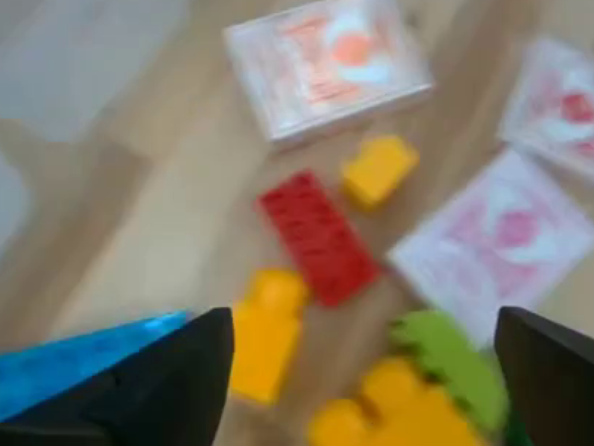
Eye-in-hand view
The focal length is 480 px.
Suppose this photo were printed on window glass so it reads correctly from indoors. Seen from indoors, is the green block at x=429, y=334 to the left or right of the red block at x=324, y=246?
right

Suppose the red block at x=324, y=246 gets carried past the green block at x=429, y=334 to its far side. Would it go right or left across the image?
right

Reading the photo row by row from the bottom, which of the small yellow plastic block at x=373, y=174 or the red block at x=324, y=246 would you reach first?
the red block

